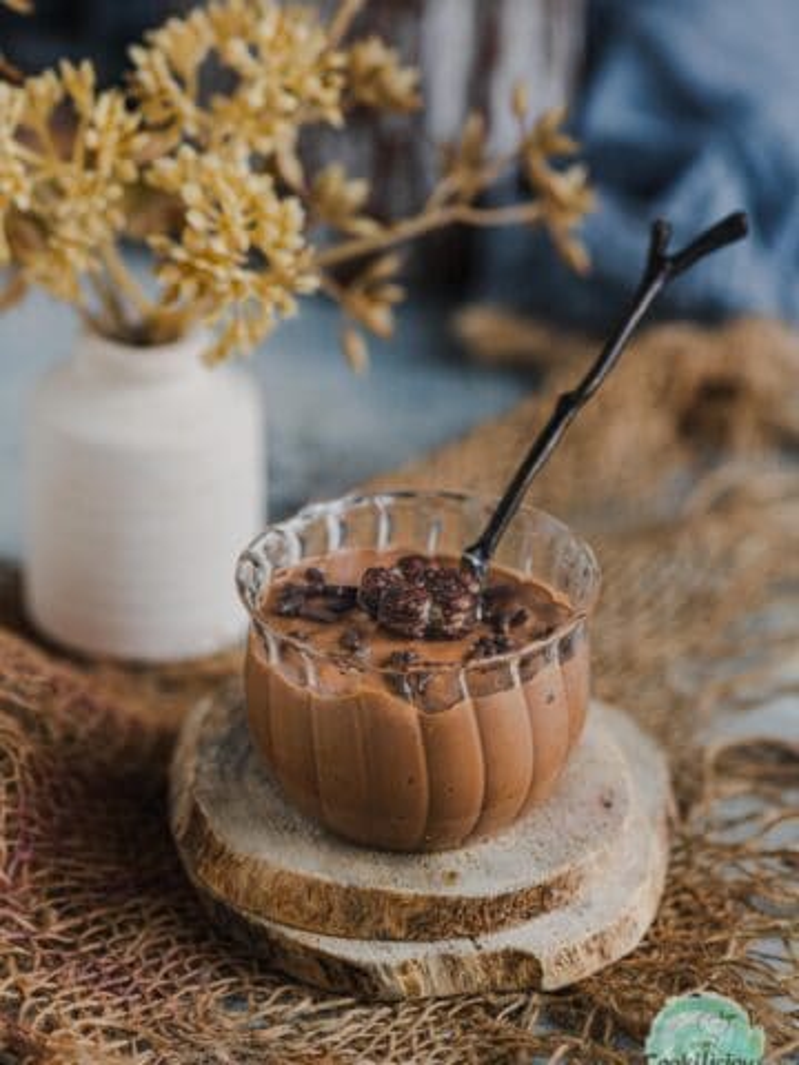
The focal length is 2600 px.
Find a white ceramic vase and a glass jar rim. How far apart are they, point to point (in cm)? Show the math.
White ceramic vase: at (140, 500), depth ≈ 75.1 cm
Glass jar rim: at (391, 498), depth ≈ 69.9 cm
Gap in the image plane ≈ 7.3 cm
Depth gap = 75.1 − 69.9 = 5.2 cm
Distance = √(gap in the image plane² + depth gap²) = √(7.3² + 5.2²) = 9.0 cm
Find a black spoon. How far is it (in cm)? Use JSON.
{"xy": [602, 367], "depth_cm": 64.9}
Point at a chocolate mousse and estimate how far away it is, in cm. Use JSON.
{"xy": [416, 693], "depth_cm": 60.7}
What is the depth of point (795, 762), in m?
0.731
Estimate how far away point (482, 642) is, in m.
0.621
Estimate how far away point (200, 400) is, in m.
0.761
